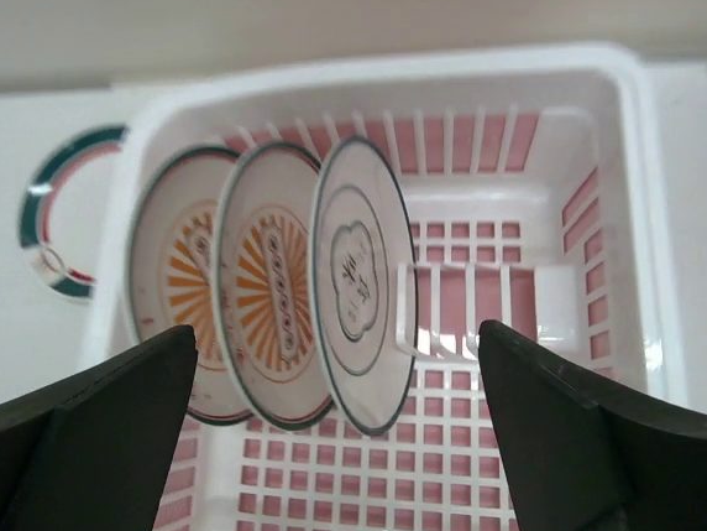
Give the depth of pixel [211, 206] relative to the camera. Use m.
Looks like 0.323 meters.

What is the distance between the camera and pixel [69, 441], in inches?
Maybe 3.3 inches.

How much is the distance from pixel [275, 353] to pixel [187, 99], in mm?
169 millimeters or so.

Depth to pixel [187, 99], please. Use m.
Roughly 0.309 meters.

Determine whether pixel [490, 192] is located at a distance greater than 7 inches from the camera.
yes

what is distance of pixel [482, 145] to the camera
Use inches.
13.7 inches.

